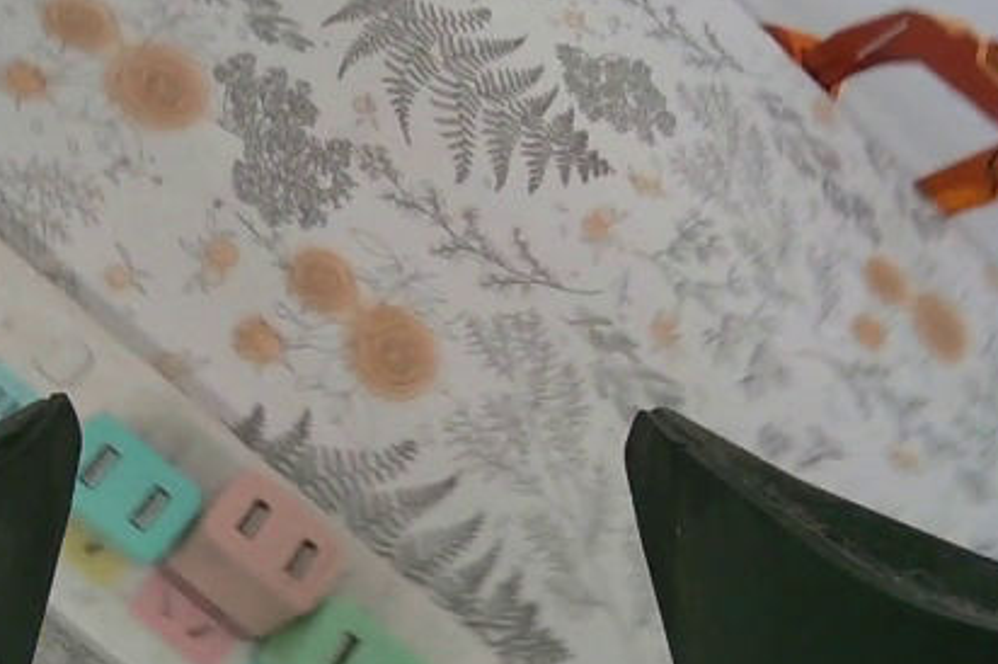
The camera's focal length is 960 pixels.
If a detector's box slid from the white power strip onto the teal cube-shaped plastic plug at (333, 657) by mistake, did it slide right or left?
a: left
b: right
b
If something is placed just left of the teal cube-shaped plastic plug in the picture, is it on the side of the teal cube-shaped plastic plug that faces the white power strip?
a: yes
b: no
a
